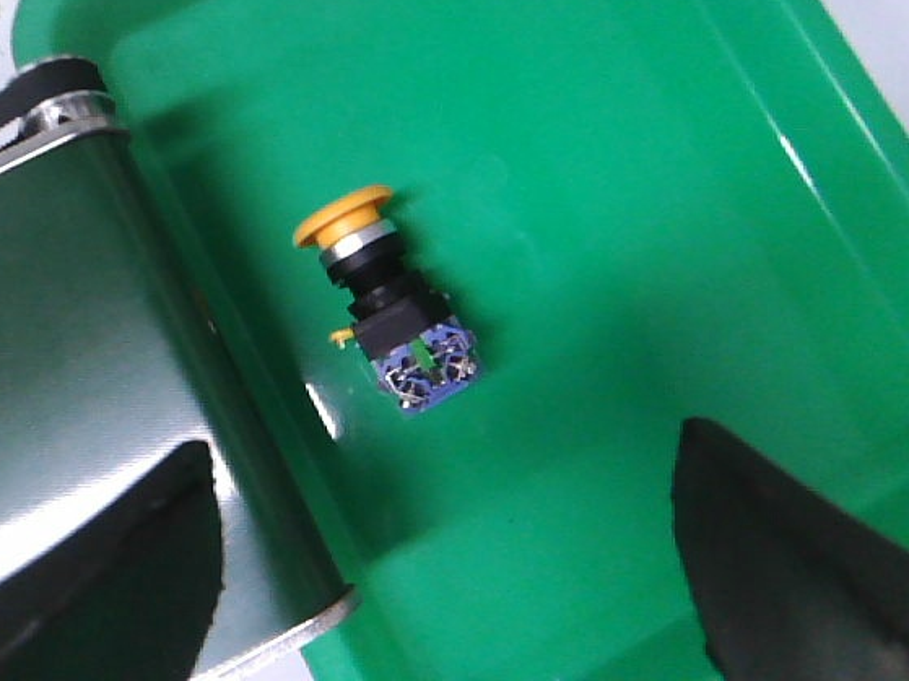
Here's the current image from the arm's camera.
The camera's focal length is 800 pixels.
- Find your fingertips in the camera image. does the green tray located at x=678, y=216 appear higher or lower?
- Higher
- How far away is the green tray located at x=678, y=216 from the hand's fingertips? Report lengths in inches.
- About 8.4 in
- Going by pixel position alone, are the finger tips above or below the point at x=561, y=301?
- Below
